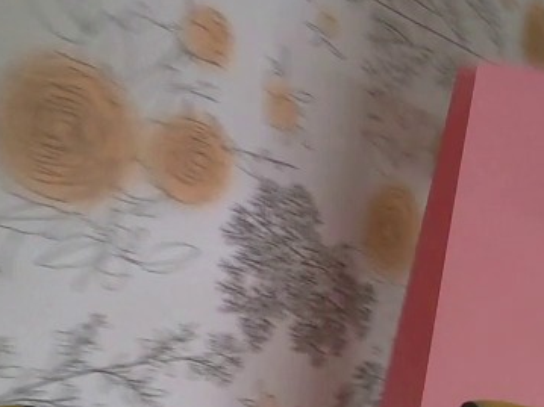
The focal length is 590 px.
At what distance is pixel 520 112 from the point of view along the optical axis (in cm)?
17.4

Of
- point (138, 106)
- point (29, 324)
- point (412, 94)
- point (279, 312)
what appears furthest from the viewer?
point (412, 94)

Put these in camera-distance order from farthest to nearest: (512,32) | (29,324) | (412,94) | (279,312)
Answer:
(512,32) → (412,94) → (279,312) → (29,324)

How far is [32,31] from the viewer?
5.84 inches

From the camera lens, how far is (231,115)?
0.19 metres

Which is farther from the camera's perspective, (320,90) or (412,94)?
(412,94)

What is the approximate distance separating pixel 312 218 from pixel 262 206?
0.03 meters

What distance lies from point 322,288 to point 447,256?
0.207 ft

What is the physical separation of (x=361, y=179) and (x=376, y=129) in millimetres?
23

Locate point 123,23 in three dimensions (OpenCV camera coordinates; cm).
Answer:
(-4.2, -5.1, 16.6)

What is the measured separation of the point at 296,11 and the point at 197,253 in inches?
3.73

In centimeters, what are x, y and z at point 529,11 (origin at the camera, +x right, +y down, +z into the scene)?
(14.3, -10.7, 33.8)

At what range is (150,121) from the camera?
0.17 meters

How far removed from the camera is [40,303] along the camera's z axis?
15.0 centimetres

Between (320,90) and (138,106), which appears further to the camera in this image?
(320,90)

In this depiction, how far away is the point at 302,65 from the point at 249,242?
0.223 ft

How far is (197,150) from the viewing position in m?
0.18

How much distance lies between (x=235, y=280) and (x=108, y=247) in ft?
0.16

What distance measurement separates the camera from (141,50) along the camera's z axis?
17.0 cm

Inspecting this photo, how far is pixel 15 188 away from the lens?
5.73 inches

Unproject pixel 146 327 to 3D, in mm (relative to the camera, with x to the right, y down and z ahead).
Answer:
(-37, 37, 172)

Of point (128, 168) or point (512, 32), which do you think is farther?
point (512, 32)

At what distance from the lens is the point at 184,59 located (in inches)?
7.11
